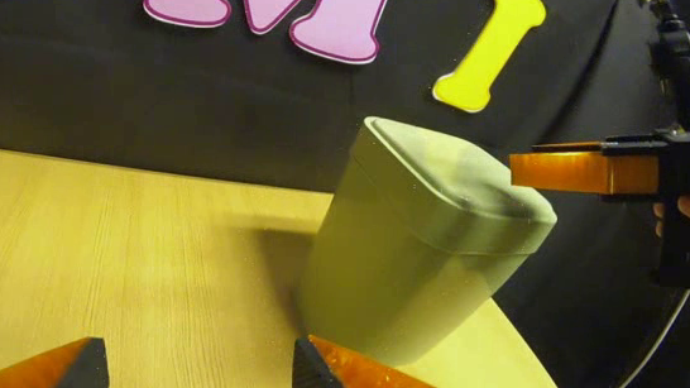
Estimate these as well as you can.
### Looking at this photo, what's the depth of the point at (253, 191)?
a) 1347 millimetres b) 417 millimetres c) 750 millimetres d) 2420 millimetres
c

### Looking at this photo, what's the depth of the point at (190, 60)?
a) 499 millimetres b) 242 millimetres
a

### Looking at this photo, what's the depth of the point at (369, 68)?
a) 171 millimetres b) 606 millimetres c) 1142 millimetres d) 322 millimetres
b

### Looking at this photo, what's the depth of the point at (420, 267)?
a) 616 millimetres b) 132 millimetres c) 369 millimetres d) 221 millimetres
c

### Looking at this photo, what's the depth of the point at (381, 95)?
a) 646 millimetres b) 1674 millimetres c) 1040 millimetres d) 401 millimetres
a

